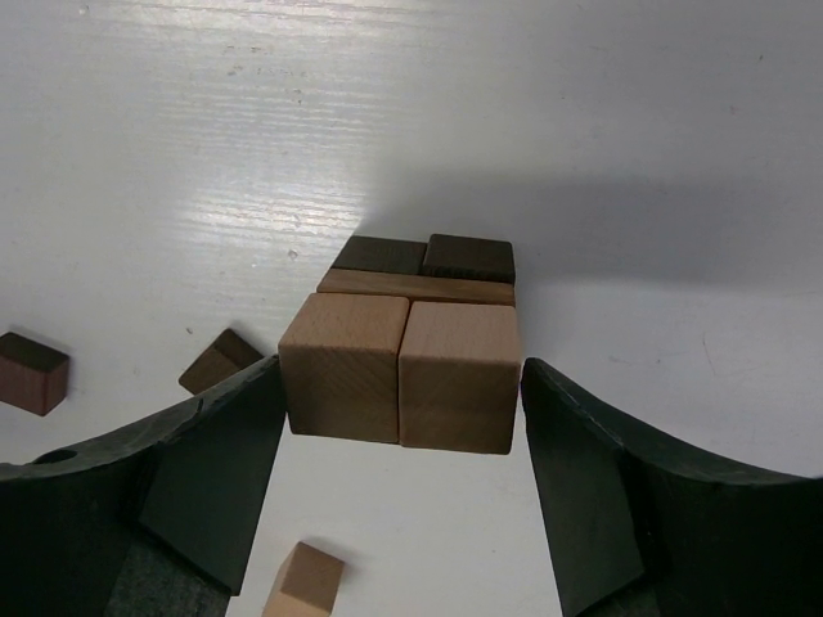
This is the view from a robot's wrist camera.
Prompt: If the gripper's lateral error is its position minus the dark brown cube @ (32, 366)'s, with rightward positive in the camera view, is that error negative or positive?
Response: positive

Prompt: Swiping the dark brown cube @ (32, 366) toward the gripper: right or left, from the camera's view?
Response: right

